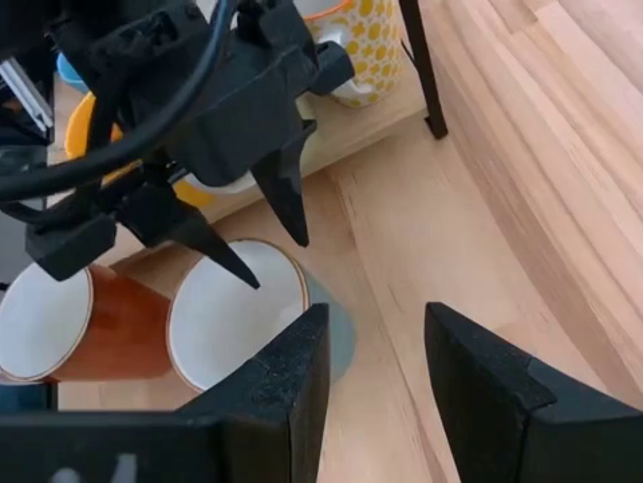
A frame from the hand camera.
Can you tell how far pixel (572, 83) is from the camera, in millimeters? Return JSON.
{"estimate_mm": 354}
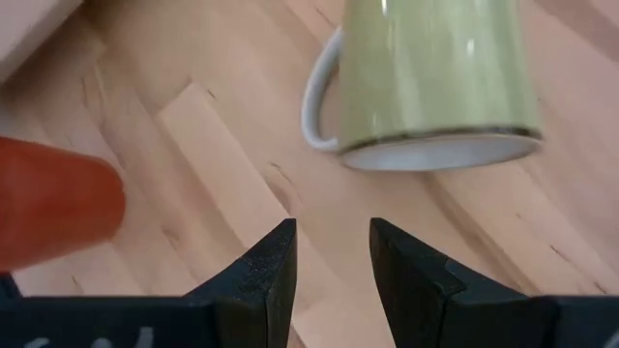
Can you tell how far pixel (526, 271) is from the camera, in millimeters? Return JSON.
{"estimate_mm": 193}
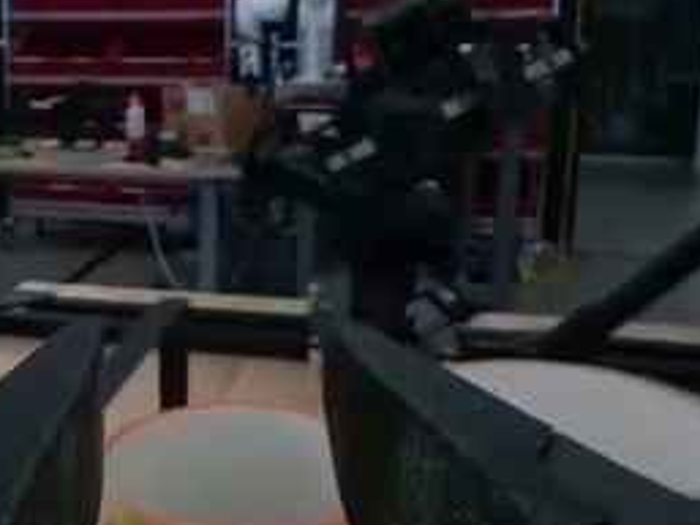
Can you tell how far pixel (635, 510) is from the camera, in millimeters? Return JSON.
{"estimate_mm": 69}
